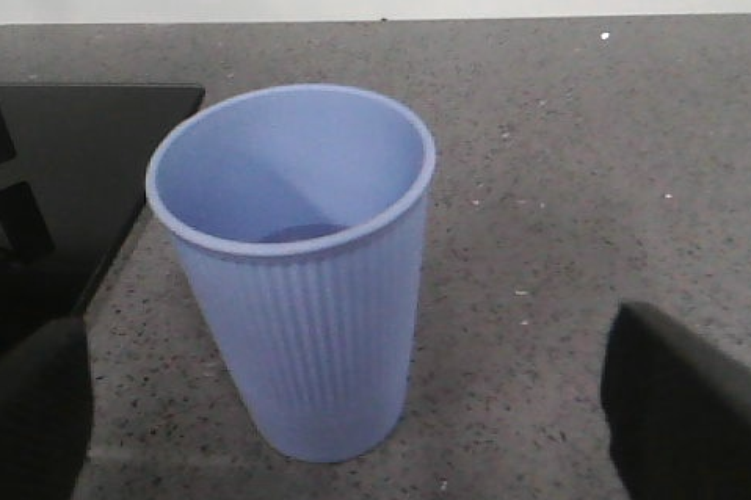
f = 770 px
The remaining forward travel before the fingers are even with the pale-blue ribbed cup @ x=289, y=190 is 15.1 cm.
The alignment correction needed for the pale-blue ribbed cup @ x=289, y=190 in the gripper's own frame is 2.1 cm to the left and 3.5 cm down.
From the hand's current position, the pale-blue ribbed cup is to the left.
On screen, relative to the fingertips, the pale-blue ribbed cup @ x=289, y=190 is higher.
